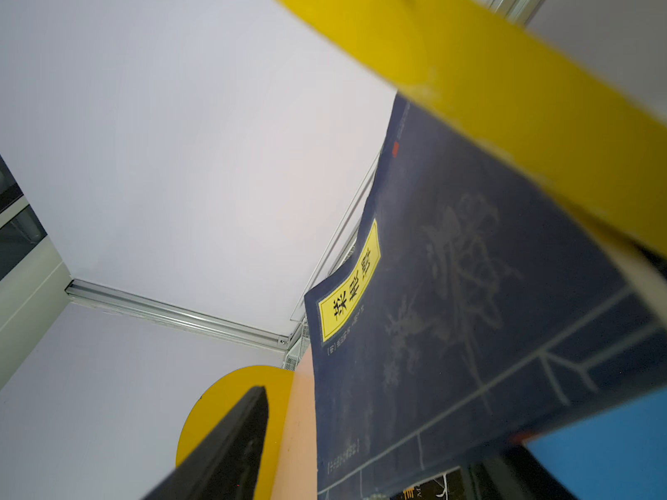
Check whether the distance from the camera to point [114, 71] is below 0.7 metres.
Yep.
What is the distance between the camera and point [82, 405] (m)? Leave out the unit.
0.669
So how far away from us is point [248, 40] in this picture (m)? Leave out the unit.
0.295
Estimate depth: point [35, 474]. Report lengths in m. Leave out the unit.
0.602
